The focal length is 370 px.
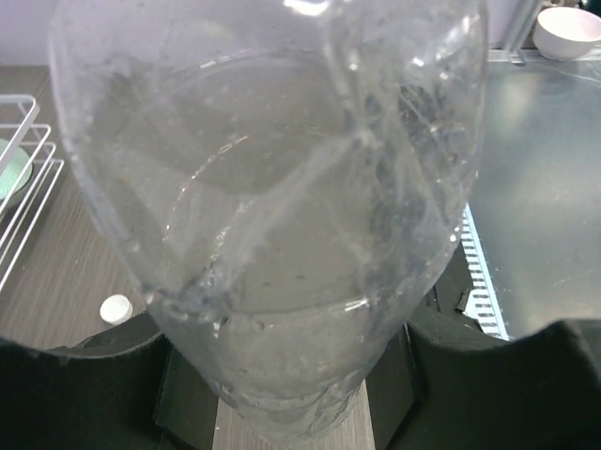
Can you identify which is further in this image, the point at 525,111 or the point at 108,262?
the point at 525,111

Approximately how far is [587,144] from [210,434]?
66.8 centimetres

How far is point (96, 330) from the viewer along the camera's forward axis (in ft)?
1.318

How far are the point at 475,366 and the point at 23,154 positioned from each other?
56.9cm

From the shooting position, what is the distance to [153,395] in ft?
0.226

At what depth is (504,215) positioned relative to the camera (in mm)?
486

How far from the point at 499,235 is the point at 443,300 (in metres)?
0.126

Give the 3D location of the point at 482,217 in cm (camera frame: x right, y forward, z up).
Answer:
(23.8, 48.3, 1.2)

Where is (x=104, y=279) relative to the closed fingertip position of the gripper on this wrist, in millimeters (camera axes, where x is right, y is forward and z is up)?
(-231, 287, -45)

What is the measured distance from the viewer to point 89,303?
0.420m

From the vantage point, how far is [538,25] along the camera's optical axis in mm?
664

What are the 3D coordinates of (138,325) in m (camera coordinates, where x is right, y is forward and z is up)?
(-0.038, 0.085, -0.023)

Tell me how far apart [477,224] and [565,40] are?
1.407 ft

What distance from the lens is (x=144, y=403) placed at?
0.065 m

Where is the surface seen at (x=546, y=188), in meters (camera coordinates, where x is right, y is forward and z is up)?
(0.340, 0.508, 0.053)

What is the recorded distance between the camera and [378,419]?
110 millimetres

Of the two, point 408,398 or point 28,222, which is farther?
point 28,222

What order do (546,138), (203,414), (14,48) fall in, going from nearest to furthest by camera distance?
(203,414), (546,138), (14,48)

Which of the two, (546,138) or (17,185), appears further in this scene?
(546,138)

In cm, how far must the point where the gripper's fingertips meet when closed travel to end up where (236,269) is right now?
4.3

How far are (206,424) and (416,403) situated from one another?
66mm

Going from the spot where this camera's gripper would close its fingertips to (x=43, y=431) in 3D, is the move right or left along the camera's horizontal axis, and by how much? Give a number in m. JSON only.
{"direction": "left", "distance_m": 0.028}

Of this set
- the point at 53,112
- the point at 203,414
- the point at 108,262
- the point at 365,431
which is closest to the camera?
the point at 203,414

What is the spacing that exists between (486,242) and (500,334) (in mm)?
119

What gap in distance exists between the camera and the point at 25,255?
1.492 feet

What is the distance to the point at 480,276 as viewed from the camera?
43.4 cm

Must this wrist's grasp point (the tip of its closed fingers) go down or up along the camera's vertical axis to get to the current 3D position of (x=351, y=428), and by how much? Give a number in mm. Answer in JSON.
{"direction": "down", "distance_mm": 173}
